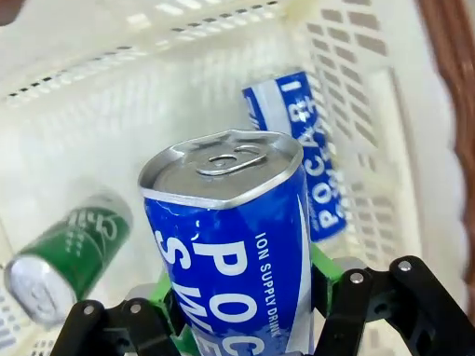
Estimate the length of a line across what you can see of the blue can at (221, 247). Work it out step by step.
Real span ≈ 4.9 cm
Opposite edges: (161, 254), (309, 237)
Span in the image = √((309 − 161)² + (254 − 237)²) = 149 px
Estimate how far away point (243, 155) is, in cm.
11.0
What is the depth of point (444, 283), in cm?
12.2
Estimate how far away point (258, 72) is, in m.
0.277
